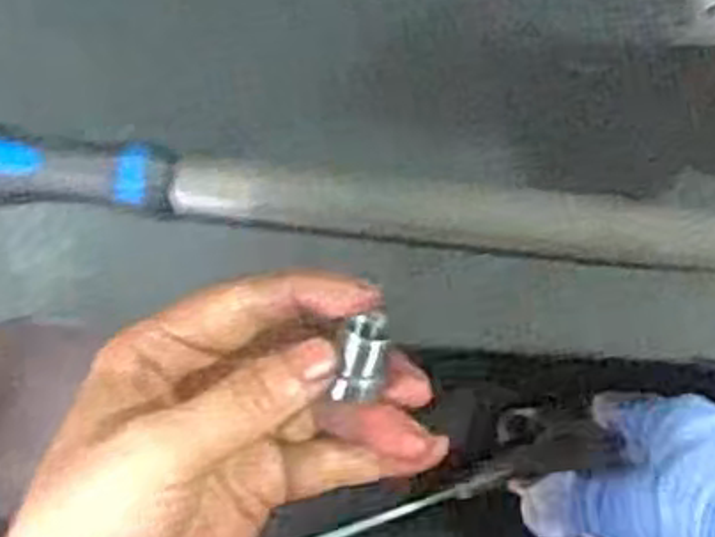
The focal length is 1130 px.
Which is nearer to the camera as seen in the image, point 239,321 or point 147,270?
point 239,321

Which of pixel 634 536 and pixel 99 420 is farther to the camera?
pixel 634 536

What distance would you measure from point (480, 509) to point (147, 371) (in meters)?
0.241

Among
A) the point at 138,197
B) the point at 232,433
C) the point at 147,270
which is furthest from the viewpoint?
the point at 147,270

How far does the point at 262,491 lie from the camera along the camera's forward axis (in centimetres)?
34.9

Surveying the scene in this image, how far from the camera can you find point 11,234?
0.423 metres

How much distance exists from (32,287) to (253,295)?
0.129m

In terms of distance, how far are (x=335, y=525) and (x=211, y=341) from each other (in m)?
0.214

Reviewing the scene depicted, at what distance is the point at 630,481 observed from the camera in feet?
1.488

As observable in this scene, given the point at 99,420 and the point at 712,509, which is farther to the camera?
the point at 712,509

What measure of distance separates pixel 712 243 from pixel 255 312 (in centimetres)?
17.3

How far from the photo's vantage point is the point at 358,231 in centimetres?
41.2

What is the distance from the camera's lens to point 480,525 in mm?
519

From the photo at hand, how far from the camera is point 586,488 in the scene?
1.515 feet

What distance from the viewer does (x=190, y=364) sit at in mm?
336

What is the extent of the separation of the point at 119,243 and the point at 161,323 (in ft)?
0.330

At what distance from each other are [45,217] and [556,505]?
0.236 metres

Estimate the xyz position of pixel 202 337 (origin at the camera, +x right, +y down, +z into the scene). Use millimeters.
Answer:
(-45, 20, 331)

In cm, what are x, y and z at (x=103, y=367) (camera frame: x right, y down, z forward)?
(-7.4, 2.9, 33.1)

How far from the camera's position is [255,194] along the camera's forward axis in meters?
0.408

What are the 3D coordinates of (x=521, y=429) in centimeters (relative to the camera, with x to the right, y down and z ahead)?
(7.8, 7.7, 54.3)

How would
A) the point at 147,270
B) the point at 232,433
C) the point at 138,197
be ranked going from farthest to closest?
the point at 147,270
the point at 138,197
the point at 232,433

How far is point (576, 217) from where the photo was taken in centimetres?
41.6
